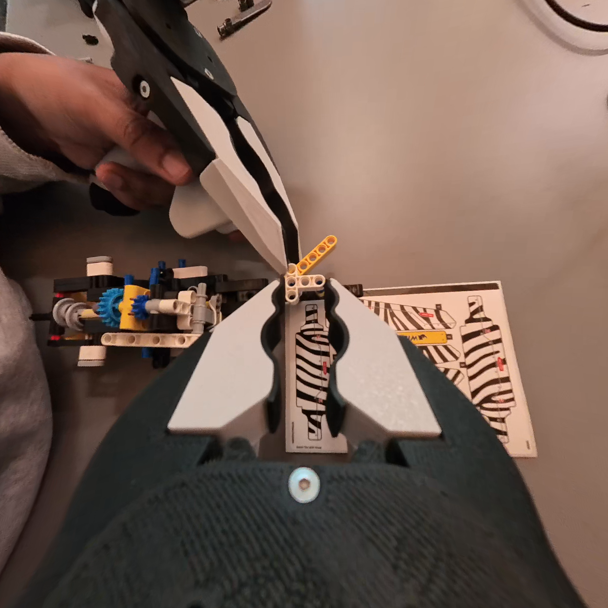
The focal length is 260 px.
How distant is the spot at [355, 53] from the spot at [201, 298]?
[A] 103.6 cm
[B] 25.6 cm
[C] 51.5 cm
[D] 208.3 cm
B

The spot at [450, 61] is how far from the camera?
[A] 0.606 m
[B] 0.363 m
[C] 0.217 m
C

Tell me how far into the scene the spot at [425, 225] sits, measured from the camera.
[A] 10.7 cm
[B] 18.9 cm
B

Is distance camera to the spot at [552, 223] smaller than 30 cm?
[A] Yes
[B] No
A

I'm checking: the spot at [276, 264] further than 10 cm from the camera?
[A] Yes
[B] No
A

